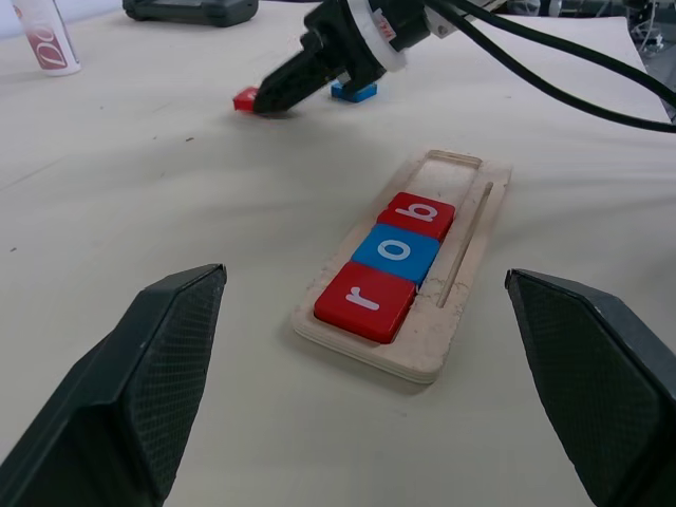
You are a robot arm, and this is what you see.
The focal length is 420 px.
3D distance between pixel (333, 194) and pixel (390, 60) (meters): 0.102
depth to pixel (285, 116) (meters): 0.354
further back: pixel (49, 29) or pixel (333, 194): pixel (49, 29)
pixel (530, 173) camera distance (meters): 0.279
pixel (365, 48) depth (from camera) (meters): 0.274
